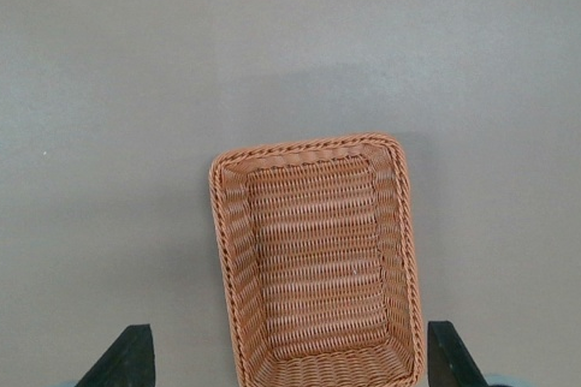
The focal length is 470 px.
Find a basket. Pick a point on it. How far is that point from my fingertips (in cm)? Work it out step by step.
Where the fingertips would meet: pixel (290, 331), depth ≈ 16.4 cm
Basket: pixel (314, 226), depth ≈ 64.2 cm
Forward = object depth - fingertip depth = 64.2 - 16.4 = 47.8 cm
Right of the fingertips ≈ 0.1 cm
Down from the fingertips ≈ 3.0 cm
Total distance = sqrt(forward^2 + right^2 + down^2) = sqrt(47.8^2 + 0.1^2 + 3.0^2) = 47.9 cm
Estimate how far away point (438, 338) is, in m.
0.14
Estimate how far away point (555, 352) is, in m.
0.65
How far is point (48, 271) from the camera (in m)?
0.65
